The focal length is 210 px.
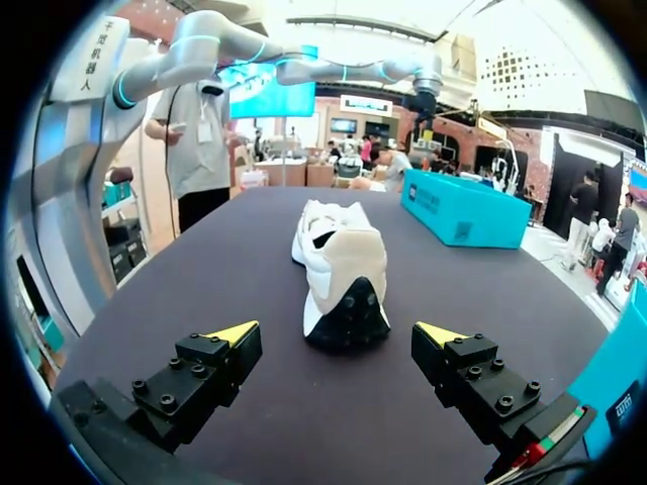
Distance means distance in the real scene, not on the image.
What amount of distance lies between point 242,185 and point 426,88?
86.89 inches

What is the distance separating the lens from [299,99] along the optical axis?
1.234 meters

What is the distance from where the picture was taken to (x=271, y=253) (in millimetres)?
377

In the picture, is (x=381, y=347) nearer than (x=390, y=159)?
Yes

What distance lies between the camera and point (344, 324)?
0.605 ft

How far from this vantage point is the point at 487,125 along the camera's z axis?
409.4cm

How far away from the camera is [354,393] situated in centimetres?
15.6

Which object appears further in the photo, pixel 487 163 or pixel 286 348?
pixel 487 163

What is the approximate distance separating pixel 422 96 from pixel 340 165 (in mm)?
3270

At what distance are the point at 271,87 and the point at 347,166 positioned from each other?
8.681 feet

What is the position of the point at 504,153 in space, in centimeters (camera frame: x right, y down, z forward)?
(433.4, -247.2, 382.3)

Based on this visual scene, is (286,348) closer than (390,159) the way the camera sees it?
Yes

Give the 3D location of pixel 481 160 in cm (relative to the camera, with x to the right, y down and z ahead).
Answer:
(432.9, -265.5, 492.3)

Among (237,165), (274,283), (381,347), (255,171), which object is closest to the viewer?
(381,347)

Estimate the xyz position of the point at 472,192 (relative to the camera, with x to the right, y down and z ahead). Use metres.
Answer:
(0.303, -0.126, 0.397)

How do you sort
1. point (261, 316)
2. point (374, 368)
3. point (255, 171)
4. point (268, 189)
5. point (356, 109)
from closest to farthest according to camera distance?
point (374, 368)
point (261, 316)
point (268, 189)
point (255, 171)
point (356, 109)

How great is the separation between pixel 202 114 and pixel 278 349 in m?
1.147

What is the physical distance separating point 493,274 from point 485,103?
727.4 centimetres

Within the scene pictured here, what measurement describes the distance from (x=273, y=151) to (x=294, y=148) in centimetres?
151.2

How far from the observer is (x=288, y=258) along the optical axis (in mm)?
366

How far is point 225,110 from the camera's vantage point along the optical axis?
2.989 ft

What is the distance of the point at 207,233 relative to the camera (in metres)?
0.437

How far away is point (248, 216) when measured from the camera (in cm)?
55.2
